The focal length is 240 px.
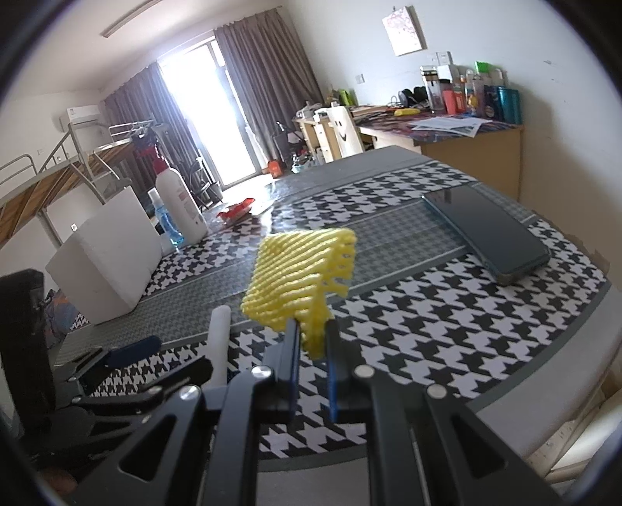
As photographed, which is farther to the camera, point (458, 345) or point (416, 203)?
point (416, 203)

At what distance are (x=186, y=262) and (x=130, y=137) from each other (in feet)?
9.664

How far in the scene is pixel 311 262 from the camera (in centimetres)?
12.6

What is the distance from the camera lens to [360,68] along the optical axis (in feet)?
4.984

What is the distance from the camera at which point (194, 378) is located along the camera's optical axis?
12.7 cm

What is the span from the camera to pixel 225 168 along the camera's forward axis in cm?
357.2

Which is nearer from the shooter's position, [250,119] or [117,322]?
[117,322]

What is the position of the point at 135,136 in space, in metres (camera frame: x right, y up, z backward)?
(-2.143, 1.571, -1.988)

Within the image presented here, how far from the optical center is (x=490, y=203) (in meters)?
0.212

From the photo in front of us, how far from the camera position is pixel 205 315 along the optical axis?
23.8 centimetres

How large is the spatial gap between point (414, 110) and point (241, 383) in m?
1.190

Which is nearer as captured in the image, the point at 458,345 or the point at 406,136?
the point at 458,345

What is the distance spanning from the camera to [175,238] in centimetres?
42.6

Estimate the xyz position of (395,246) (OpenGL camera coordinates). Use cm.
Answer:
(8.4, 1.8, -22.8)

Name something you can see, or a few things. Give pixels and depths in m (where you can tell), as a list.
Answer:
- houndstooth tablecloth (447, 323): 0.148 m
- strip (219, 342): 0.188 m
- blue spray bottle (165, 220)
- dark phone (486, 229): 0.184 m
- yellow foam net sleeve (299, 276)
- white bottle (181, 202): 0.359 m

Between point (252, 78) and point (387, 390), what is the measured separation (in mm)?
3967

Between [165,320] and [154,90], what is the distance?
13.767 feet

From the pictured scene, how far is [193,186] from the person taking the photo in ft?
10.972
